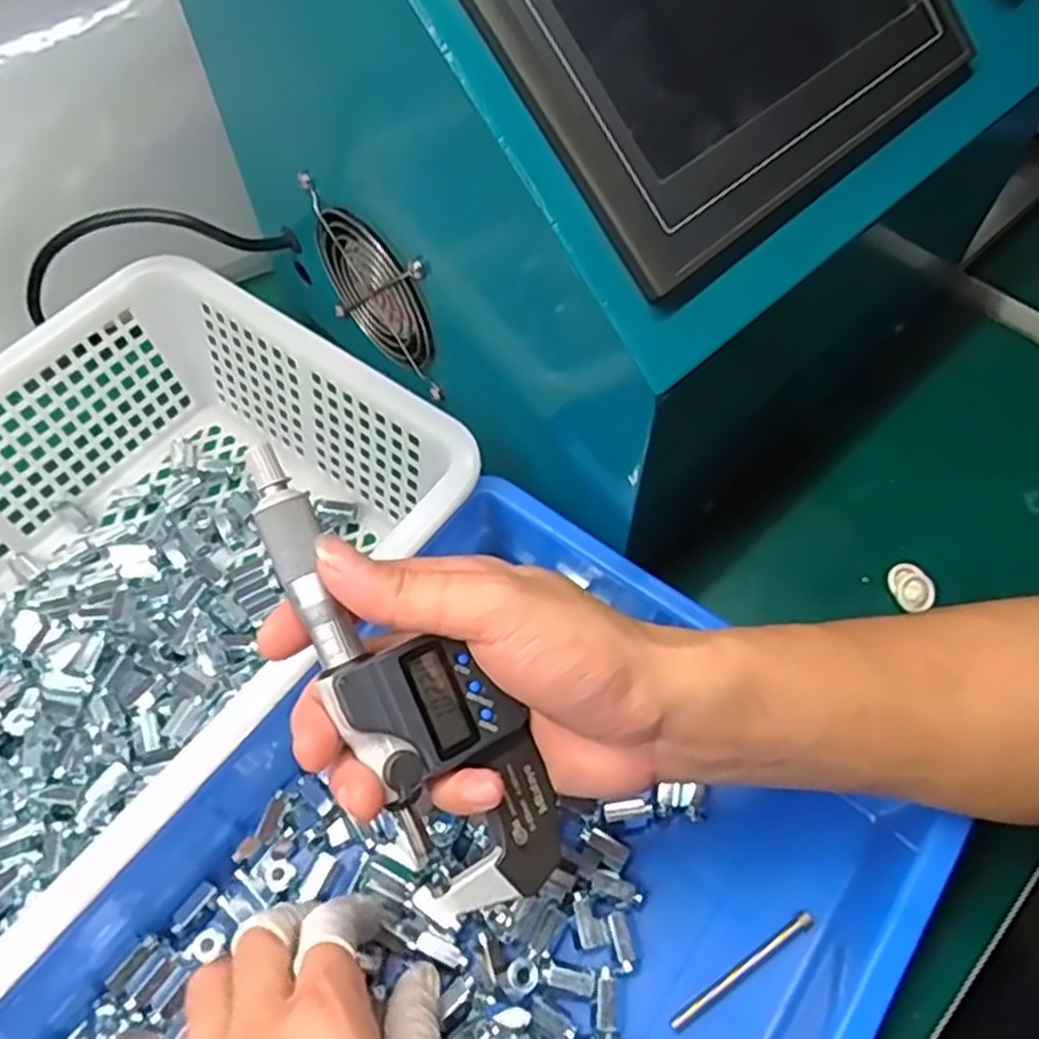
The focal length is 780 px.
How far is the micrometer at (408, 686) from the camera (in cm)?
24.5
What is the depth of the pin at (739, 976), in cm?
31.3
